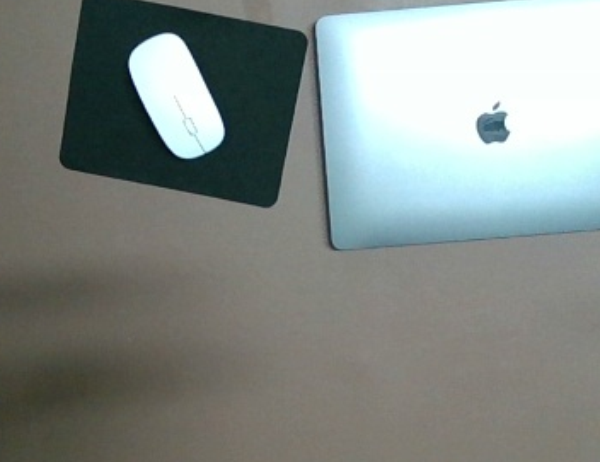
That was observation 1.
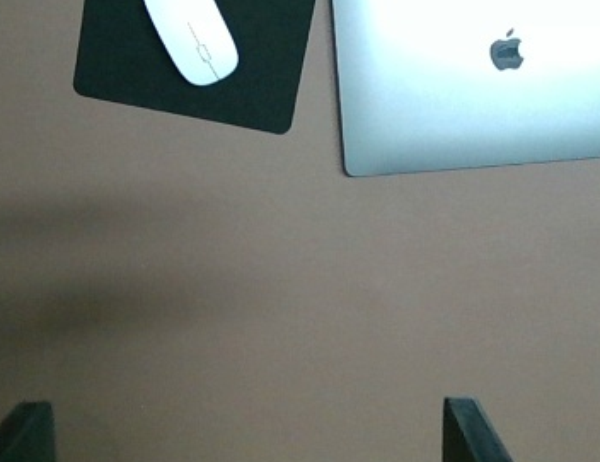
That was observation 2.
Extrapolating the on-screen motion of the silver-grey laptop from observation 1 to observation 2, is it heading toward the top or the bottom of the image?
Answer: the top
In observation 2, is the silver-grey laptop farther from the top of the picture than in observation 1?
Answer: no
